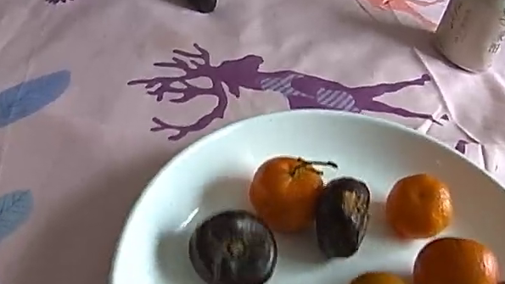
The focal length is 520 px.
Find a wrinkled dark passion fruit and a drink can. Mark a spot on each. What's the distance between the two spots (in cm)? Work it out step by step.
Wrinkled dark passion fruit: pixel (234, 252), depth ≈ 24.1 cm
Drink can: pixel (479, 14), depth ≈ 39.5 cm
Offset in the image plane ≈ 29.0 cm
Depth offset = 39.5 - 24.1 = 15.4 cm
Straight-line distance = √(offset in the image plane² + depth offset²) = √(29.0² + 15.4²) = 32.8 cm
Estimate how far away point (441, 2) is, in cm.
52.4
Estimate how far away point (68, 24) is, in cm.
39.1
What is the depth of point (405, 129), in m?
0.307
